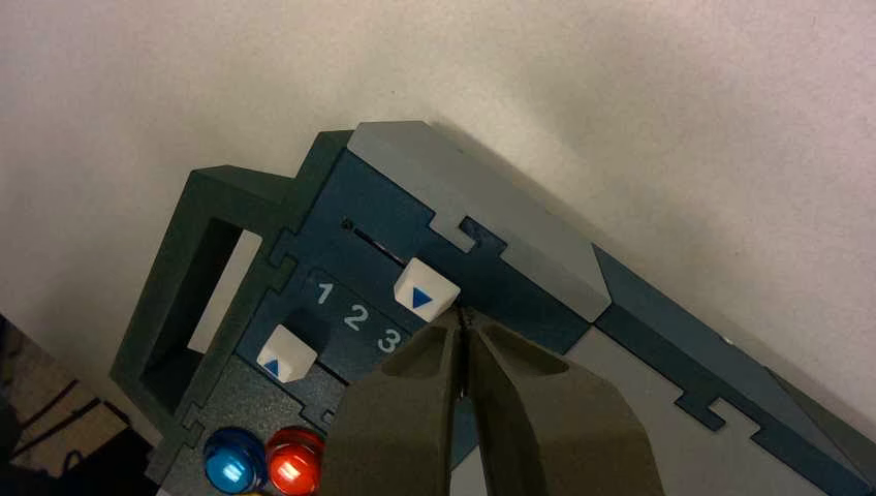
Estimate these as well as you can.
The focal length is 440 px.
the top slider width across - 1.8 cm
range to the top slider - 14.0 cm
